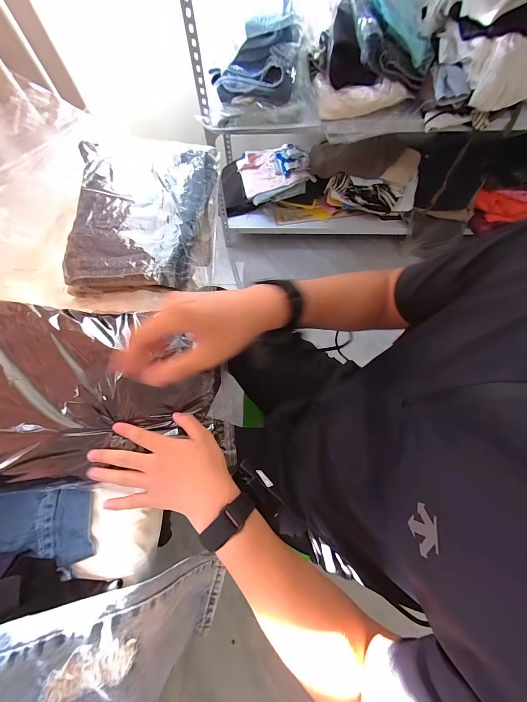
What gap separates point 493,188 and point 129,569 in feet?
5.622

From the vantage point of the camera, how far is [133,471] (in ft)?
1.067

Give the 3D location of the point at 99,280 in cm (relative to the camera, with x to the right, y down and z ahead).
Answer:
(-26.6, -11.5, 43.4)

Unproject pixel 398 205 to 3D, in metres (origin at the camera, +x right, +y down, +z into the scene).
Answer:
(0.622, -0.671, 1.230)

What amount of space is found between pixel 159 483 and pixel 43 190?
1.932 feet

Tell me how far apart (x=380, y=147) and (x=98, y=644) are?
1.495m

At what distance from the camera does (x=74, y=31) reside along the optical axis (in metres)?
0.914

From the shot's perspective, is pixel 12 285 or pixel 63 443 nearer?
pixel 63 443

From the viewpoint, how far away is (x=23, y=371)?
0.340 m

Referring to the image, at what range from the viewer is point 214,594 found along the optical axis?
16.36 inches

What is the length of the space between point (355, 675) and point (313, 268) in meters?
1.368

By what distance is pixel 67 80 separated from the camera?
78.0 centimetres

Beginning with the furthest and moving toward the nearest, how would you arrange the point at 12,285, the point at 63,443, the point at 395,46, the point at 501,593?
the point at 395,46 > the point at 12,285 > the point at 63,443 > the point at 501,593

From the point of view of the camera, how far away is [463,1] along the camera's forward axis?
0.711 metres

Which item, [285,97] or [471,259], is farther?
[285,97]

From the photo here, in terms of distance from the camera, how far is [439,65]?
77.4cm

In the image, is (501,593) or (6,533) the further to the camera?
(6,533)

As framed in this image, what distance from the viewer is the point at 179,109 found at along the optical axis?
94.6 centimetres

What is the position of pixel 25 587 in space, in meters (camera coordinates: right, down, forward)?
(-0.269, 0.268, 0.302)

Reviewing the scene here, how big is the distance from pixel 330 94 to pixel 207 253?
0.739 meters

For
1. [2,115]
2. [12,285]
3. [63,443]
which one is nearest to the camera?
[63,443]

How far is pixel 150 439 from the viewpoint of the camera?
13.33 inches

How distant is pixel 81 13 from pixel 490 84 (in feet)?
4.148
